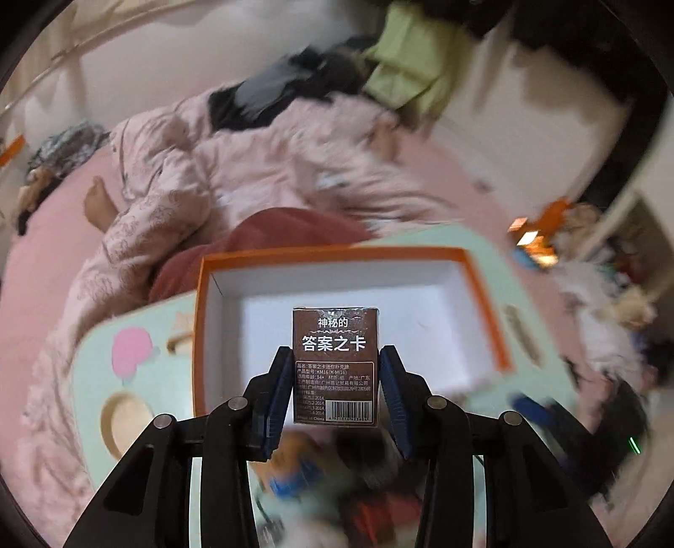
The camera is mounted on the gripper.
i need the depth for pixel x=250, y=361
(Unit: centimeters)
About 21.8cm from the camera.
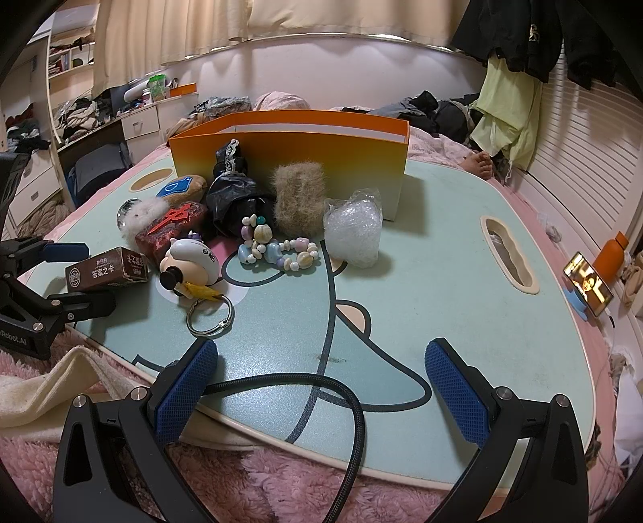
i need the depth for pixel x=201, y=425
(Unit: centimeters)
About 8.2cm from the camera.
